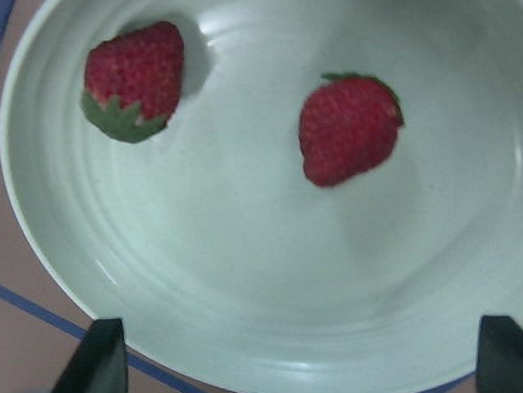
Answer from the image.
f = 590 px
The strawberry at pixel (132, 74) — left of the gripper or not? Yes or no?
Yes
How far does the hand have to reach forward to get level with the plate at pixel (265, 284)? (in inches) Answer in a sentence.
I'd say 3.2 inches.
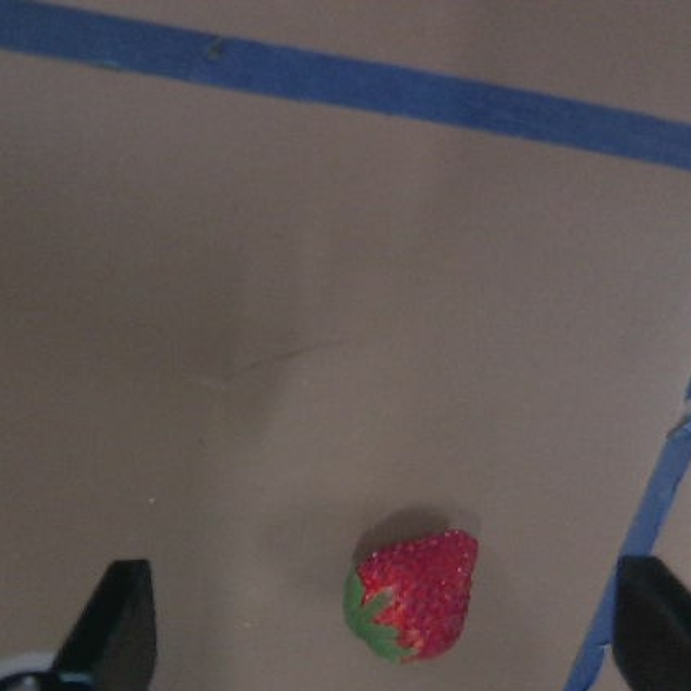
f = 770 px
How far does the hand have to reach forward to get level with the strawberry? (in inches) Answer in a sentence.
I'd say 1.1 inches.
